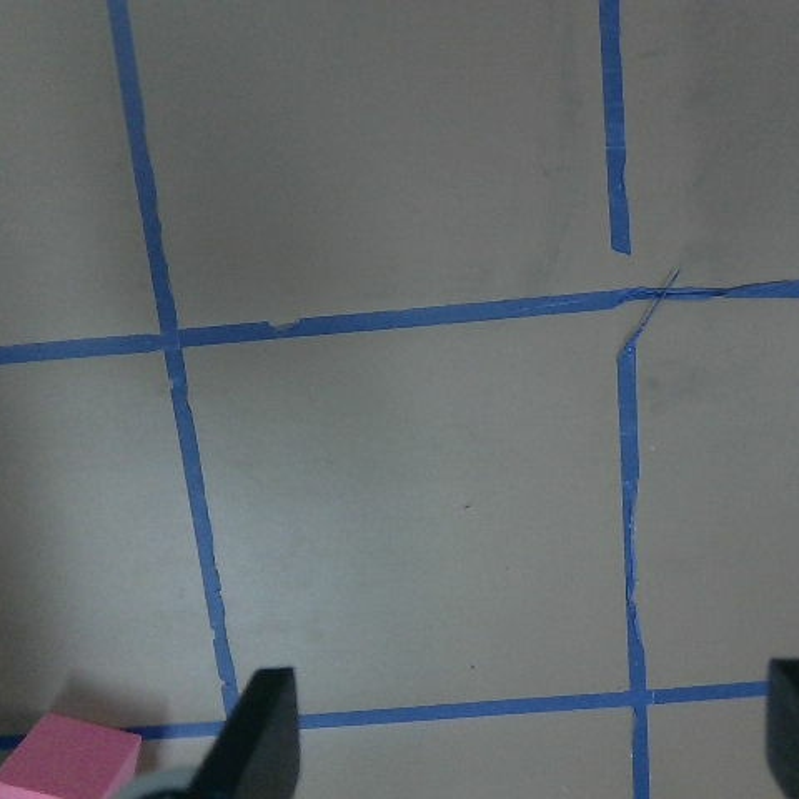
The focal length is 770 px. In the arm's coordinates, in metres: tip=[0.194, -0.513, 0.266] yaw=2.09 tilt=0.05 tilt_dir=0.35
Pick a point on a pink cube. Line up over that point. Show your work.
Pink cube: pixel (69, 758)
Going straight down, the gripper lands at: (499, 432)
Error right in the image ≈ -0.250 m
Error up in the image ≈ -0.182 m
Image right, in the arm's axes = (cos(yaw), sin(yaw)) = (cos(2.09), sin(2.09)) = (-0.496, 0.868)
Image up, in the arm's axes = (-sin(yaw), cos(yaw)) = (-0.868, -0.496)
Move = error right × image right + error up × image up = -0.250 × (-0.496, 0.868) + (-0.182) × (-0.868, -0.496) = (0.282, -0.127) m
New position = tip + move = (0.194, -0.513) + (0.282, -0.127) = (0.476, -0.640) m
Length of the move = √(0.282² + (-0.127)²) = 0.309 m
Lined up before the move (within 0.02 m)? 0.309 ≥ 0.02, so no
